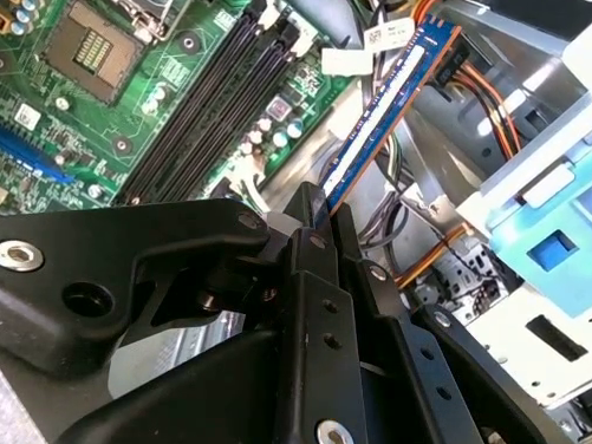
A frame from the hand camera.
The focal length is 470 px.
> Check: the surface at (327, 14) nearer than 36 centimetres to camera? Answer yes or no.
yes
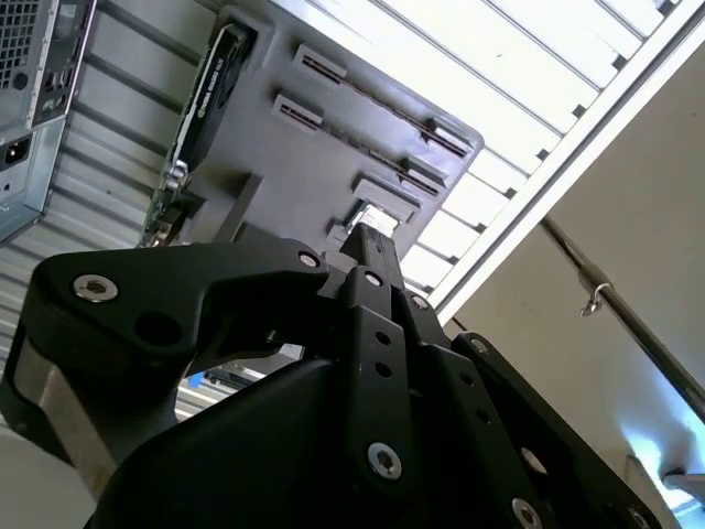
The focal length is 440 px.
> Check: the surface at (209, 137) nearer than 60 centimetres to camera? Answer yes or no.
yes
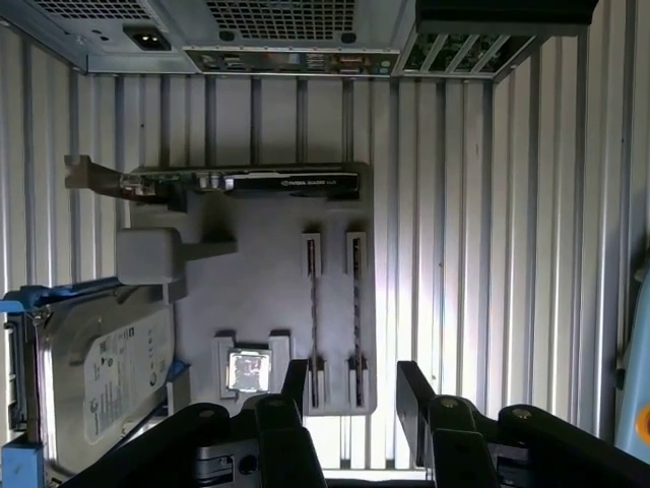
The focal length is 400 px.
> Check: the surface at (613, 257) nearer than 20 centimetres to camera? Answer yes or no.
no
